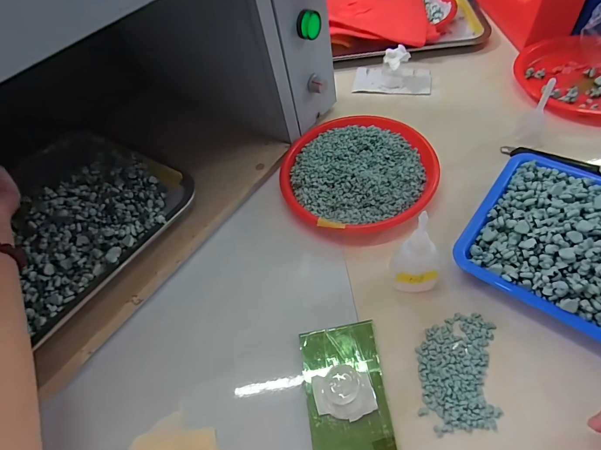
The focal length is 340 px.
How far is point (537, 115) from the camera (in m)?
0.383
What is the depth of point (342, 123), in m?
0.392
